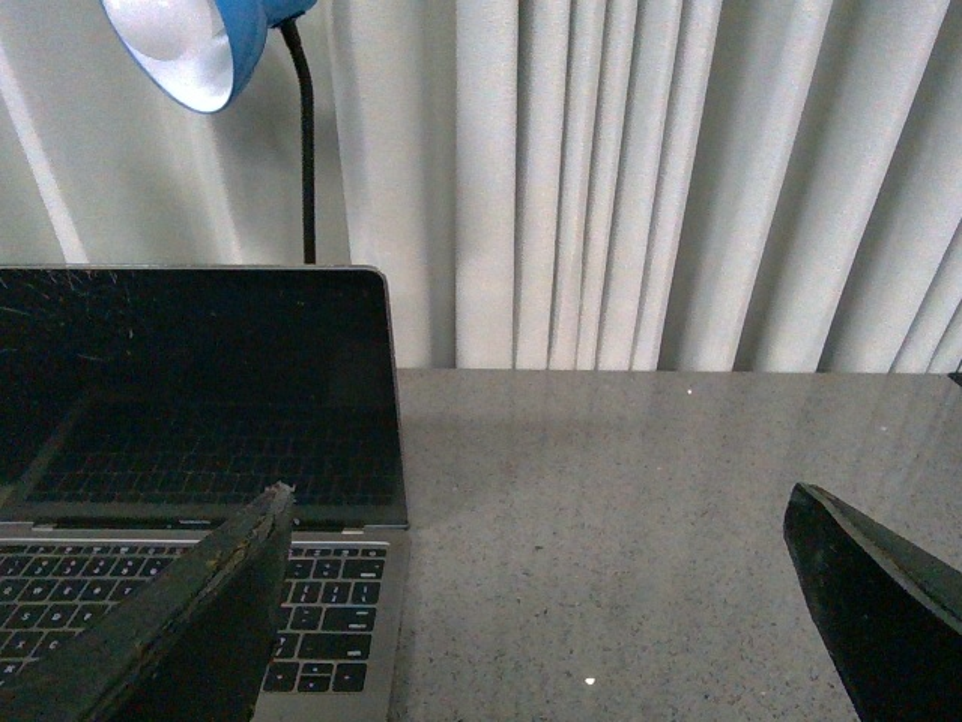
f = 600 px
Lining up with the lamp located at (199, 48) — what's the left/right and up/down move for the gripper?
(A) right: 175 mm, down: 58 mm
(B) left: 175 mm, down: 58 mm
(C) left: 175 mm, up: 58 mm
(D) right: 175 mm, up: 58 mm
C
From the tips of the fingers, how far forward along the approach axis is the lamp located at (199, 48)?
(A) 556 mm
(B) 320 mm
B
